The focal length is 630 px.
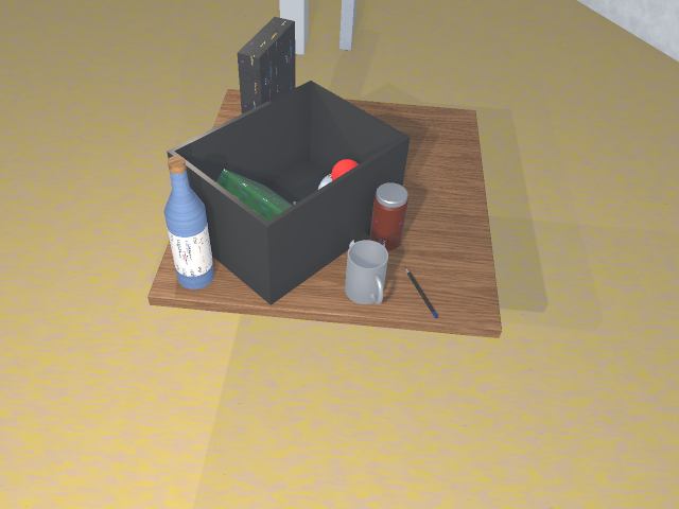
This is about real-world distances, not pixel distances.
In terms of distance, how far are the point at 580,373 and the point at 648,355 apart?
0.26m

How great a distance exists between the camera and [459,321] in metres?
1.27

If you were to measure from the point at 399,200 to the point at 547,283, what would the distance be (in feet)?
3.79

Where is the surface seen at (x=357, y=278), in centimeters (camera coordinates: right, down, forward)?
(3.4, 4.7, 124.5)

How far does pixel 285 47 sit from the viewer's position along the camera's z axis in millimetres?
1473

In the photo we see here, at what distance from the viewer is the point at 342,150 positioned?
1.50 metres

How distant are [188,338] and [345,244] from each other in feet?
2.82

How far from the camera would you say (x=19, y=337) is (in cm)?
198.8

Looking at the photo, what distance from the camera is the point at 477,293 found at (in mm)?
1331

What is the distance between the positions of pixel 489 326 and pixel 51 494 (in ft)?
4.00

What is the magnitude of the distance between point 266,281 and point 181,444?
77.1 centimetres

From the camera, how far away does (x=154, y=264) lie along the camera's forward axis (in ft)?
7.31

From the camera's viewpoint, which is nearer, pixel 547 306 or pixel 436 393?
pixel 436 393

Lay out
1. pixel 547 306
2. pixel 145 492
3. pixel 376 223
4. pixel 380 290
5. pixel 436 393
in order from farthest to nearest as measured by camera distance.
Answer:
pixel 547 306 → pixel 436 393 → pixel 145 492 → pixel 376 223 → pixel 380 290

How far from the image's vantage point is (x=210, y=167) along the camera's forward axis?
136.3 cm

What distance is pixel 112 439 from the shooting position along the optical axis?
5.797 feet

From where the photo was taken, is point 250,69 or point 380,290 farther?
point 250,69

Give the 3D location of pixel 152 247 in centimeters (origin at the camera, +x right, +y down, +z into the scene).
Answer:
(-67.6, -2.5, 228.6)

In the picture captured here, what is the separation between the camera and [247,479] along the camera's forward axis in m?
1.71

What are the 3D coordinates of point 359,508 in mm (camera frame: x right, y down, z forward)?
(52, 669, 1666)

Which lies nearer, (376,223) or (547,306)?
(376,223)

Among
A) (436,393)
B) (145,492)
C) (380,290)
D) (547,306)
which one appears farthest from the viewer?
(547,306)

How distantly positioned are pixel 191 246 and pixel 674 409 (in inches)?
61.26
